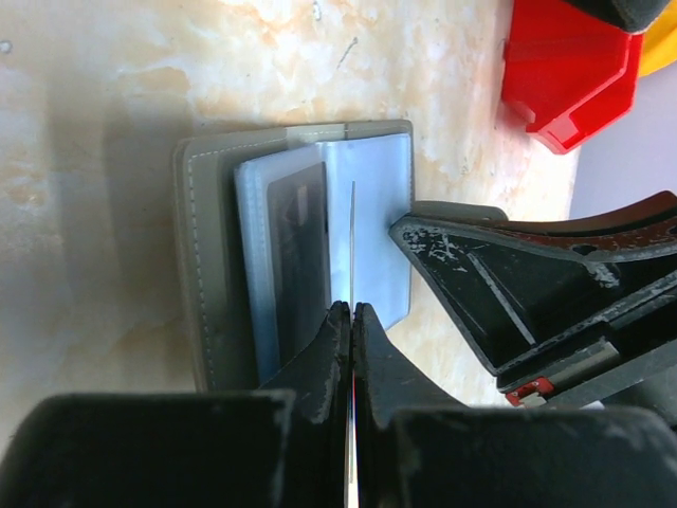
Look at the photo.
Prompt: Range to pixel (x=37, y=49)? (in centimetres) Leave out the unit.
Response: 9.6

Prompt: depth from camera for pixel (x=474, y=134)
(in centimetres) Leave out the unit.
Response: 30.6

Prompt: Determine the additional camera distance of pixel (x=65, y=60) over pixel (x=219, y=395). (in centimetres) Leave out the unit.
Response: 6.7

Prompt: distance camera pixel (x=75, y=75)
(in centimetres) Leave out the unit.
Response: 10.3

Prompt: Pixel (x=470, y=272) vs pixel (x=331, y=407): is the first one nearer the camera? True or false?
Response: false

